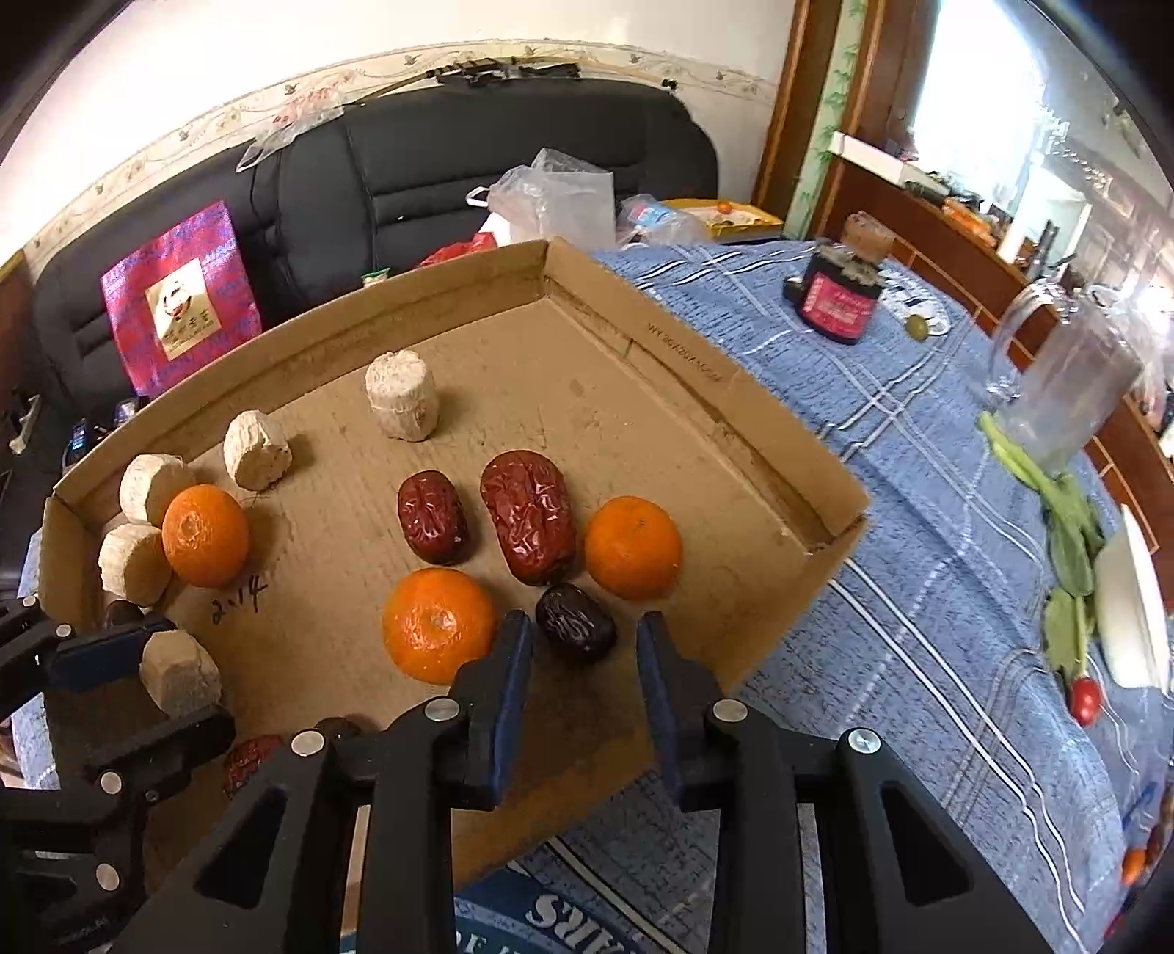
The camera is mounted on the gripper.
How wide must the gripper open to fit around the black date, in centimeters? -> 2.6
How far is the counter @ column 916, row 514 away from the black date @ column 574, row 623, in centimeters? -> 16.1
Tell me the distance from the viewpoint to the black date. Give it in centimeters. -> 12.7
